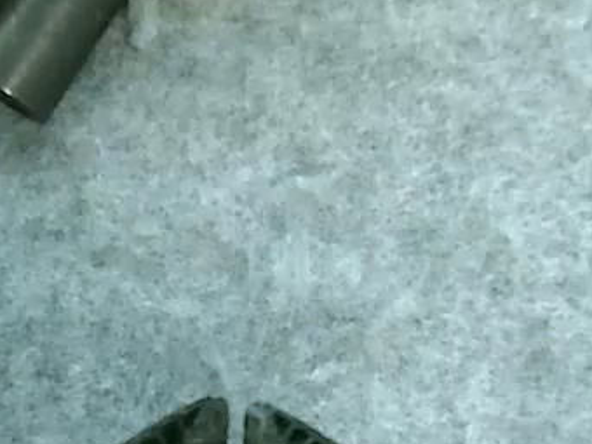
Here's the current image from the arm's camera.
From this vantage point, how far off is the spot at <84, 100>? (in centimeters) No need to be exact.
15 centimeters

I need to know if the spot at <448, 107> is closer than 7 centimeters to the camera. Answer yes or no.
no

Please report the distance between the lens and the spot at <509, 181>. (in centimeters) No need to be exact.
14 centimeters

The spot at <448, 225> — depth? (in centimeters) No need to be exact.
14 centimeters

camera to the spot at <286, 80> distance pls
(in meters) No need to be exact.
0.15 meters

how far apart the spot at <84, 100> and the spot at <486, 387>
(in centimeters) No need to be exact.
9 centimeters

